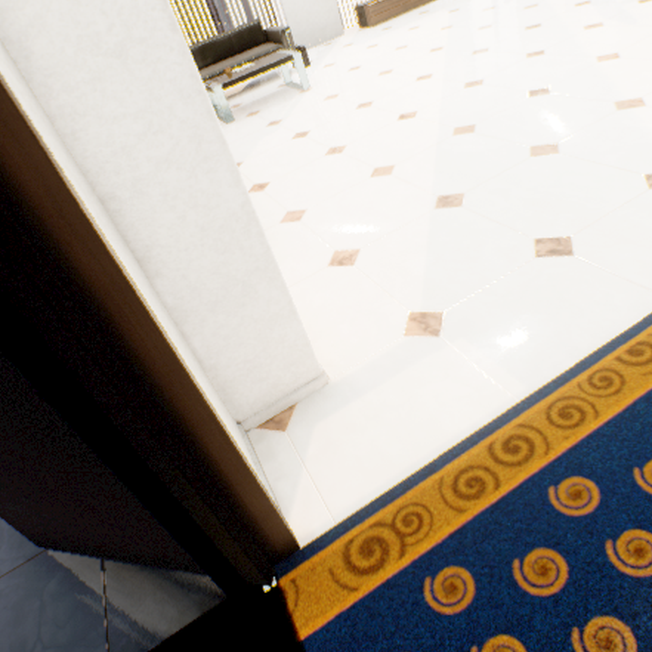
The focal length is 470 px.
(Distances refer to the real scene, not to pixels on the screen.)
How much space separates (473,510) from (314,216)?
2.16 meters

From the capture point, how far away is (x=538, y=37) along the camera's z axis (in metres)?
4.67

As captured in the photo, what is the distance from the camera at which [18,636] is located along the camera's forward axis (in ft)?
5.30

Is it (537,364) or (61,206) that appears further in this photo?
(537,364)

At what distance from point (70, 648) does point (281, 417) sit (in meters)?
0.95

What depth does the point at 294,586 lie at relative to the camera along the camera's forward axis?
58.4 inches

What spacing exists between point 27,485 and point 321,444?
3.09 feet

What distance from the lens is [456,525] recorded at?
1.48m

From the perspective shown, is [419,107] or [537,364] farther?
[419,107]

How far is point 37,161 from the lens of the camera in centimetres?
70

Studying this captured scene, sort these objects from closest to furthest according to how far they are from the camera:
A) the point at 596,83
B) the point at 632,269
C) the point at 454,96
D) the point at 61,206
the point at 61,206 → the point at 632,269 → the point at 596,83 → the point at 454,96

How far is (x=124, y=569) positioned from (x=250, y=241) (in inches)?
46.4

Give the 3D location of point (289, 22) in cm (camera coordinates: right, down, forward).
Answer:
(-63, -516, 743)

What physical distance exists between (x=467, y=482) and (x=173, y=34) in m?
1.55

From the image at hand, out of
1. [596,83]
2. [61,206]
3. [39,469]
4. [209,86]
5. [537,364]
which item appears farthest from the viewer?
[209,86]

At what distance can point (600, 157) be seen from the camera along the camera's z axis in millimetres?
2701

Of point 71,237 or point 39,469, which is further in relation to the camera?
point 39,469

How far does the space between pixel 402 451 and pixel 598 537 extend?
23.1 inches

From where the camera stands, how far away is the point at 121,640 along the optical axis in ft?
4.98

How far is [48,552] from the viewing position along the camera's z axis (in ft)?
5.94

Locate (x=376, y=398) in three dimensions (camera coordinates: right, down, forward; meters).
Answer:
(0.19, 0.27, 1.90)

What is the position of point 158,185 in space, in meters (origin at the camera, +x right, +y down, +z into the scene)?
(-0.48, -0.41, 1.31)

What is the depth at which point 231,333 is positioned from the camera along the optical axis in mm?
1689
